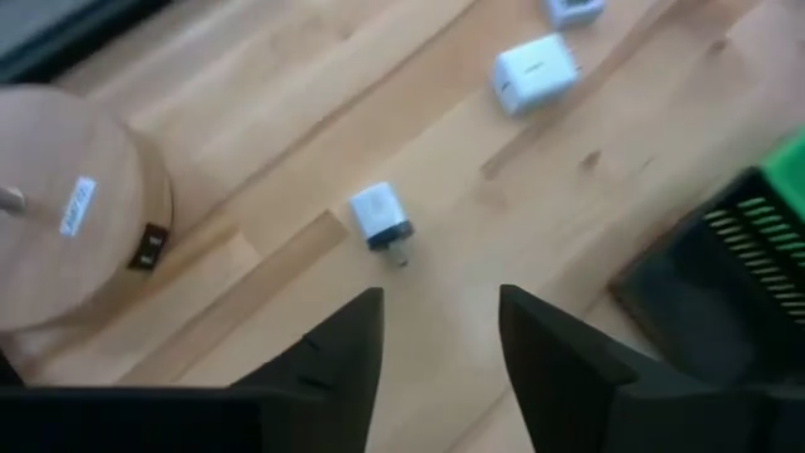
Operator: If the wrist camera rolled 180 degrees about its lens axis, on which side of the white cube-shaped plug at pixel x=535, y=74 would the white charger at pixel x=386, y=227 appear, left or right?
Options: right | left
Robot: right
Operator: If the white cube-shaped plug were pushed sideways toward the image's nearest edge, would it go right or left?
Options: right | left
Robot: right
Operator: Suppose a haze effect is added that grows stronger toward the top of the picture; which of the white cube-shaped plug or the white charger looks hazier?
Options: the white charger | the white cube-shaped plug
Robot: the white cube-shaped plug
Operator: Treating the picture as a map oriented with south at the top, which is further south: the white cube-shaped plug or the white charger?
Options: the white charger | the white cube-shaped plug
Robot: the white cube-shaped plug
